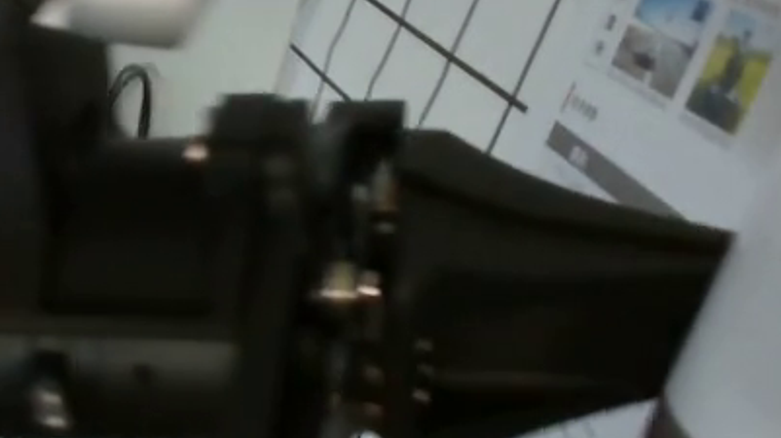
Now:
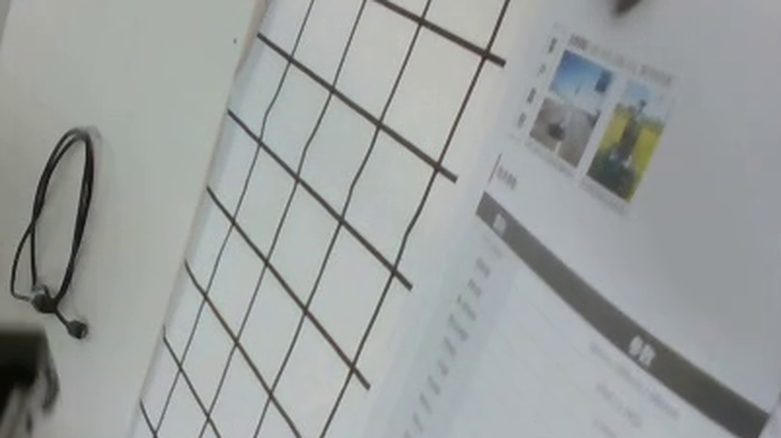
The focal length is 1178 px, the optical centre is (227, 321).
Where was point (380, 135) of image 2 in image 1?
[451, 68]
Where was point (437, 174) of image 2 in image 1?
[511, 107]
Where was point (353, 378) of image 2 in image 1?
hidden
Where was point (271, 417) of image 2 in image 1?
hidden
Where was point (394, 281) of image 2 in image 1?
hidden
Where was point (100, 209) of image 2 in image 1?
hidden
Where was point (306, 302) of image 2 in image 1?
hidden
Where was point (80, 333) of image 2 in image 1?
hidden
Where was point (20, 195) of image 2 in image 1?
hidden
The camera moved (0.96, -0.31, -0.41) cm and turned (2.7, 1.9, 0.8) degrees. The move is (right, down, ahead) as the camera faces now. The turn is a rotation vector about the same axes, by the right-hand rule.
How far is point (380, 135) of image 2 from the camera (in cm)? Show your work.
Match in image 1: (451, 68)
Lens distortion: small
With the camera's turn undone = (451, 68) rotated by (-2.7, -1.9, -0.8) degrees = (406, 124)
Parallax in x = 406 - 380 = 26 px
Pixels from centre = 406 - 227 = 179 px
Depth = (focal length * move right - pixels from centre * move ahead) / parallax = (1178 * 0.96 - 179 * (-0.41)) / 26 = (1130.88 - (-73.39)) / 26 = 1204.27 / 26 = 46.3 cm
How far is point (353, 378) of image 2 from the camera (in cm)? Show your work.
Match in image 1: hidden, so can't triangulate
Depth: about 44.4 cm
